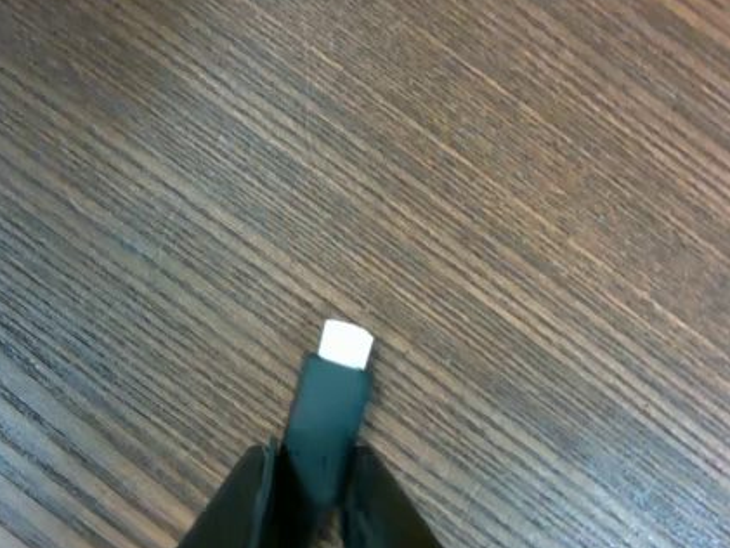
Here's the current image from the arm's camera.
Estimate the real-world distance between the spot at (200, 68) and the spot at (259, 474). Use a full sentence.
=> The spot at (200, 68) and the spot at (259, 474) are 2.8 in apart.
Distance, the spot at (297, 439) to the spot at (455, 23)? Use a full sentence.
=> As the crow flies, the spot at (297, 439) to the spot at (455, 23) is 3.2 in.
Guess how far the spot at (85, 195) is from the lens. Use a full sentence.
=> Looking through the camera, the spot at (85, 195) is about 3.8 in away.
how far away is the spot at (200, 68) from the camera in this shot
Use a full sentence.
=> The picture puts the spot at (200, 68) at a depth of 3.9 in.
